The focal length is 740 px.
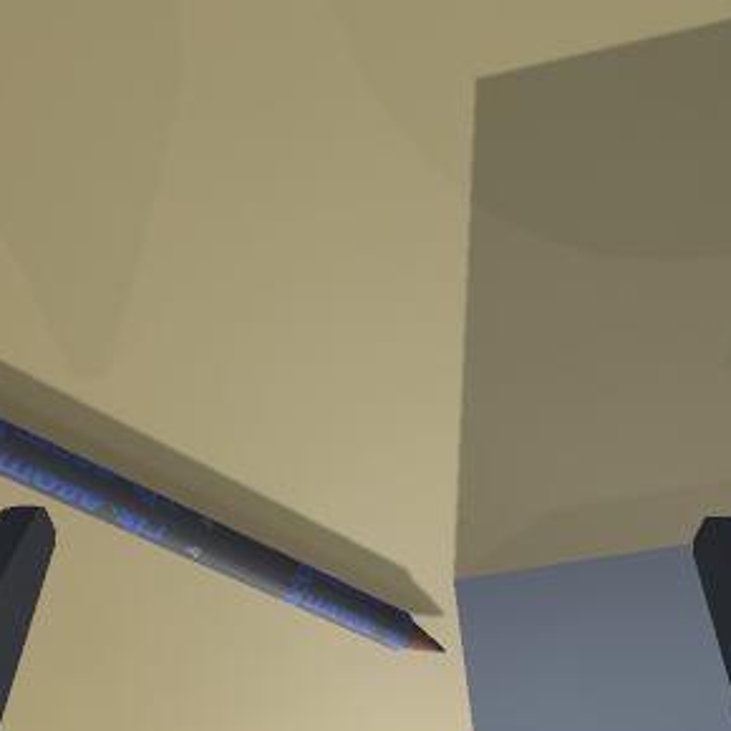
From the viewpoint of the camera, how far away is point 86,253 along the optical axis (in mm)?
114

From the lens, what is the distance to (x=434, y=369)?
12.8cm

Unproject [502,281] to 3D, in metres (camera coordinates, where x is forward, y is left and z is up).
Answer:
(0.118, -0.022, 0.013)

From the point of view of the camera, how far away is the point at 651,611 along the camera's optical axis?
148 millimetres

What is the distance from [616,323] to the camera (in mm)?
123

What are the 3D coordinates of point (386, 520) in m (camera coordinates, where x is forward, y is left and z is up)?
(0.152, -0.005, -0.033)

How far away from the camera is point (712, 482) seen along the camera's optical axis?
0.15 meters

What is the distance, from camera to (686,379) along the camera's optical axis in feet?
0.43

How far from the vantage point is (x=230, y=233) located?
0.369 feet

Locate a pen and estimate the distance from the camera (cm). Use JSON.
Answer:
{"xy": [142, 512], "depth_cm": 13.8}

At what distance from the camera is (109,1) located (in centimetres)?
9.4
